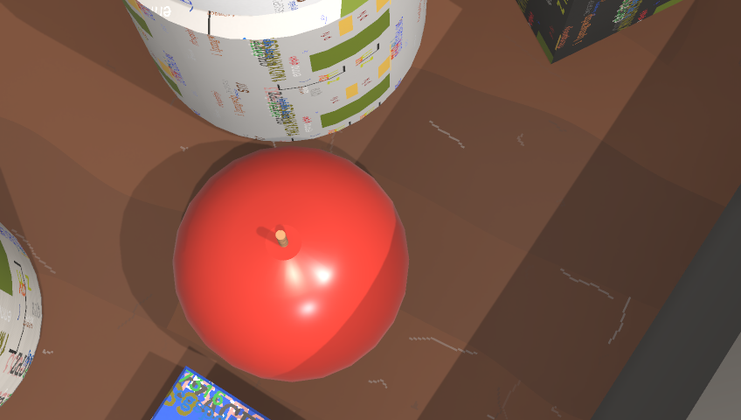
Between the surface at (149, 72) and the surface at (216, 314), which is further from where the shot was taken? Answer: surface at (149, 72)
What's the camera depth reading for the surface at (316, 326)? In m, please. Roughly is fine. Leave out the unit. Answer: 0.36
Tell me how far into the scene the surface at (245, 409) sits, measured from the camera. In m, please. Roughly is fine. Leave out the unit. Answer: 0.39
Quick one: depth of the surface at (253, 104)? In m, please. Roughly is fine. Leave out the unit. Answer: 0.39
